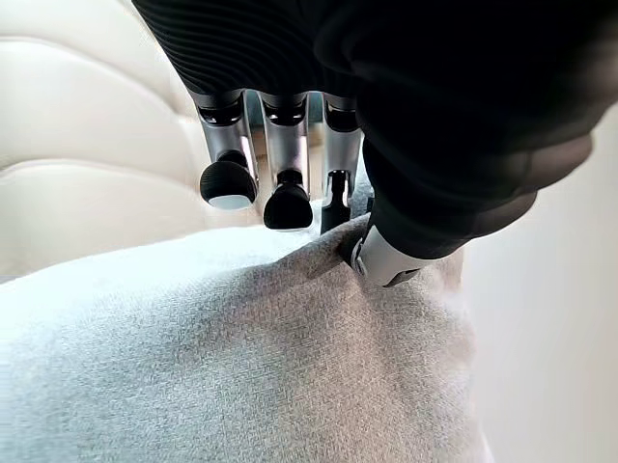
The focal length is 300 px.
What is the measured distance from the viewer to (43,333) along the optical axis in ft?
0.340

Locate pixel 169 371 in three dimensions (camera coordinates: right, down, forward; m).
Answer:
(-0.052, 0.044, 0.108)

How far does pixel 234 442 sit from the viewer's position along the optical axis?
0.102 m

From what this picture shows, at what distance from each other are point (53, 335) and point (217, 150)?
9.1 cm

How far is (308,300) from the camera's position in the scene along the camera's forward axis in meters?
0.120

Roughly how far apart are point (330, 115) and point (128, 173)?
49.4 cm

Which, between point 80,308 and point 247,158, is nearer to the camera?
point 80,308

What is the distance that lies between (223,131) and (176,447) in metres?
0.119

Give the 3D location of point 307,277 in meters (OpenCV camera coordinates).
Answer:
(-0.003, 0.012, 0.122)

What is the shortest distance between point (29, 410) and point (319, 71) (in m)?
0.143

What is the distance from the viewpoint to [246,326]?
0.376 feet

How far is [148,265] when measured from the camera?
0.122 meters

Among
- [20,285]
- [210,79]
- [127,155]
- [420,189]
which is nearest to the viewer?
[420,189]

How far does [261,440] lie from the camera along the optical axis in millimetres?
104

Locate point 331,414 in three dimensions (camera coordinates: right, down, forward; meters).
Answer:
(0.006, 0.061, 0.111)

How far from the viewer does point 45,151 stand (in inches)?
15.82

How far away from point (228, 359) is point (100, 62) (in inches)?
25.29

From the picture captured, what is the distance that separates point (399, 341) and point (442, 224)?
73 millimetres

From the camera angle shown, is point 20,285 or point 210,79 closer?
point 210,79

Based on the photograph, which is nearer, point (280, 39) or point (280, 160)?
point (280, 39)

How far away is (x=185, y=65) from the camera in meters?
0.087

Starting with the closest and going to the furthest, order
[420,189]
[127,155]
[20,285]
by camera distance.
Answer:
[420,189] < [20,285] < [127,155]

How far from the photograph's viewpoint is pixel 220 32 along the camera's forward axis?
2.80 inches
